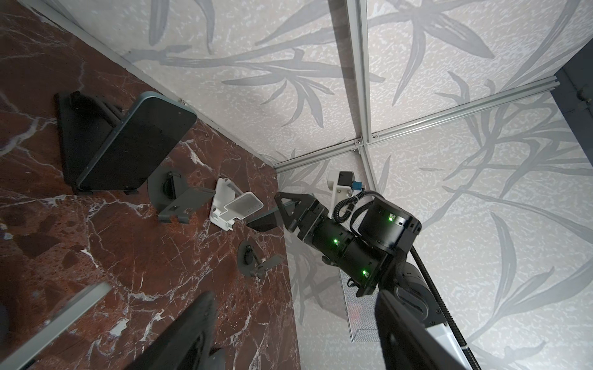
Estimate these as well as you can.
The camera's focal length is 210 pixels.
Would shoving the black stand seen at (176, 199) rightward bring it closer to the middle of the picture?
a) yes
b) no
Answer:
a
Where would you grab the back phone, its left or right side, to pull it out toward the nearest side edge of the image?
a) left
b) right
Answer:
a
